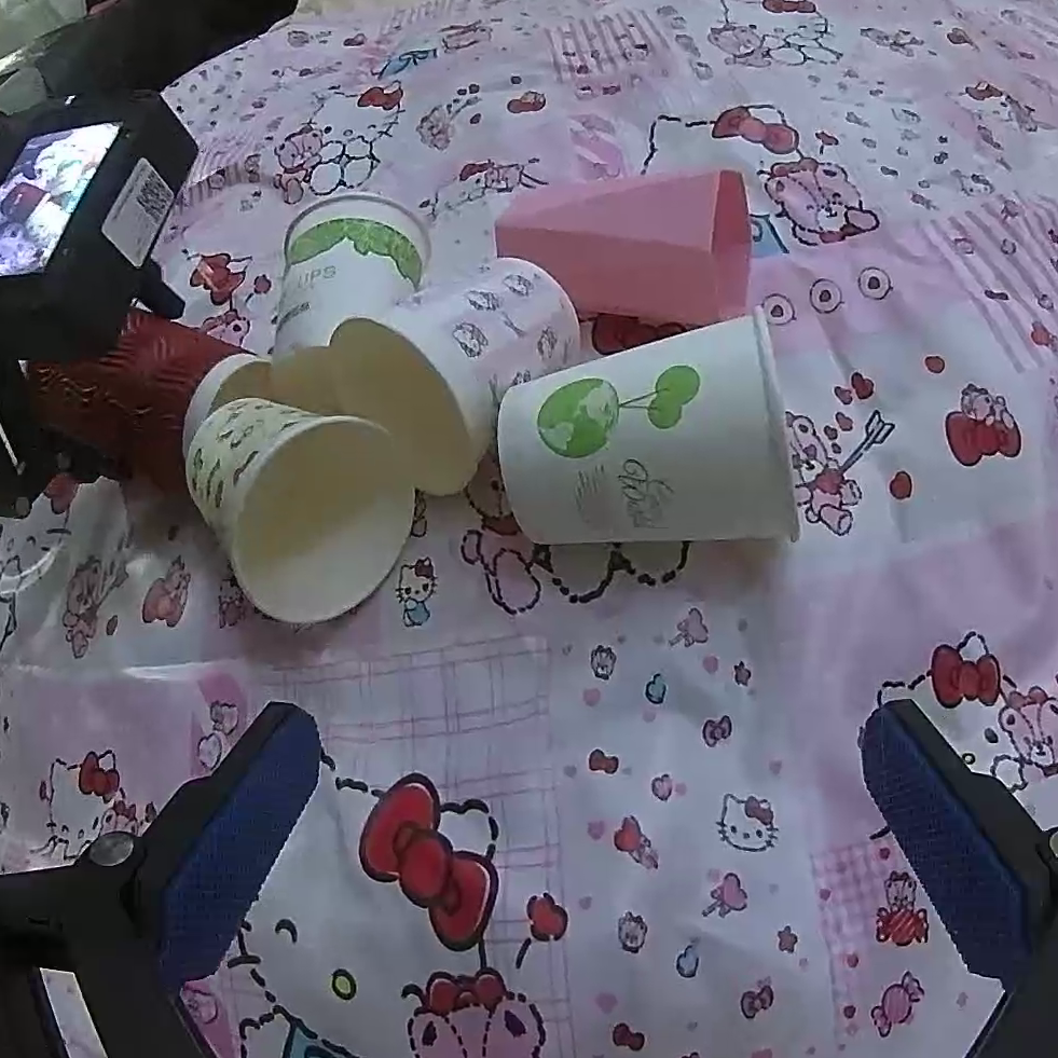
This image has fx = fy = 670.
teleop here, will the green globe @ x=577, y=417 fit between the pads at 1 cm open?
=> no
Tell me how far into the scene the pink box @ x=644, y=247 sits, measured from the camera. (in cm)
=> approx. 22.5 cm
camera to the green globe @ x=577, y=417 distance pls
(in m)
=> approx. 0.184 m
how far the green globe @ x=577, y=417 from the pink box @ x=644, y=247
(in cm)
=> approx. 8.4 cm
